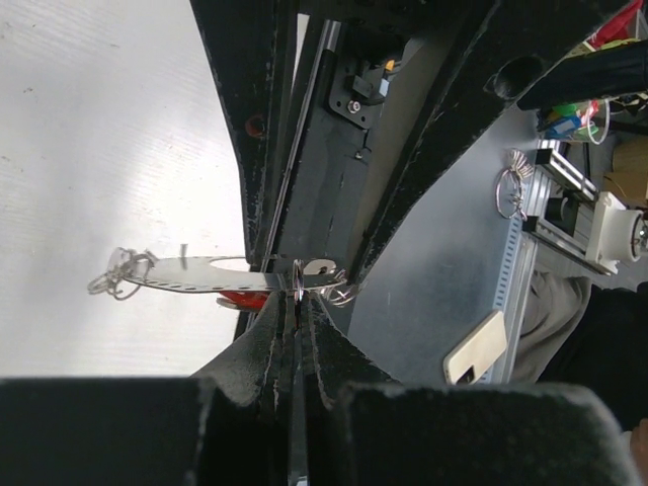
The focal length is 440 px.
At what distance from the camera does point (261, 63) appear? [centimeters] ~9.1 cm
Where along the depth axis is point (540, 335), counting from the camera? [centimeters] ~93.6 cm
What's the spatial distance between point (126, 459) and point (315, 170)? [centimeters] ~45.5 cm
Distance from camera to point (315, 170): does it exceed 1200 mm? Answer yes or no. no
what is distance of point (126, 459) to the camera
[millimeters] ~29 mm
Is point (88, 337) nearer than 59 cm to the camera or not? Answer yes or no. yes
